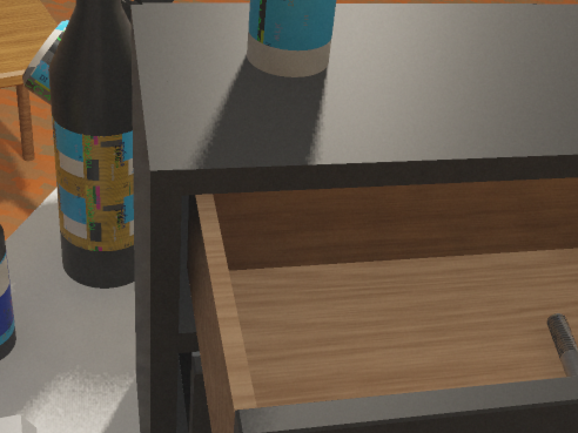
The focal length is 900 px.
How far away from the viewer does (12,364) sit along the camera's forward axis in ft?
2.237

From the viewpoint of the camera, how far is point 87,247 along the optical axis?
72.9cm

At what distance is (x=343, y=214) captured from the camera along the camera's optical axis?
462 mm

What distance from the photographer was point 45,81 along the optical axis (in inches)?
29.11

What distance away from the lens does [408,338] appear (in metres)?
0.442

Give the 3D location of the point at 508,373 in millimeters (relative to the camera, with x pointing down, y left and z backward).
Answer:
(74, -104, -429)

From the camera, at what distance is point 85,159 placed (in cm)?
67.7

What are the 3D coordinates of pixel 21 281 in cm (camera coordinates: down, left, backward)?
(5.3, 22.1, -75.4)

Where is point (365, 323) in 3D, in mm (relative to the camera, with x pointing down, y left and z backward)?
(53, -38, -448)

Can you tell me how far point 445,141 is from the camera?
414mm

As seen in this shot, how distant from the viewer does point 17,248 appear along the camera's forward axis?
2.578 feet

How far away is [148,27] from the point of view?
480mm
